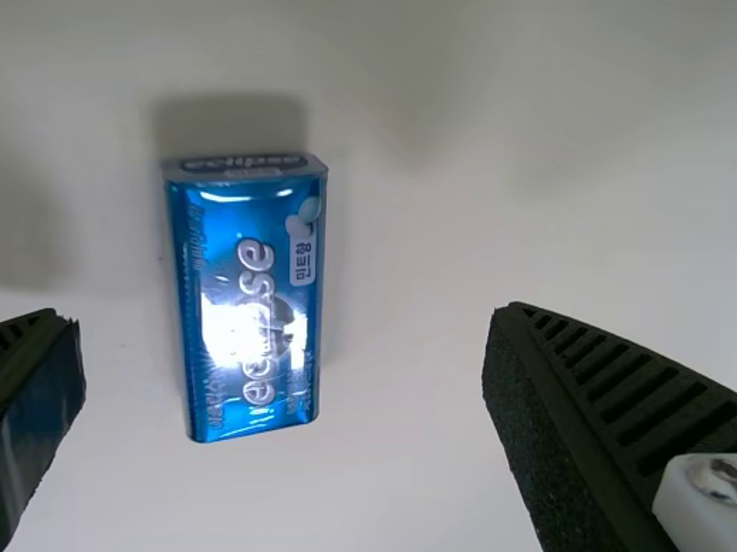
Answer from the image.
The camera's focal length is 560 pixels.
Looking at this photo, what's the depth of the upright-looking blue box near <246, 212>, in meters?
It's 0.124 m away.
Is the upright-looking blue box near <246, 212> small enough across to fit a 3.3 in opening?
Yep
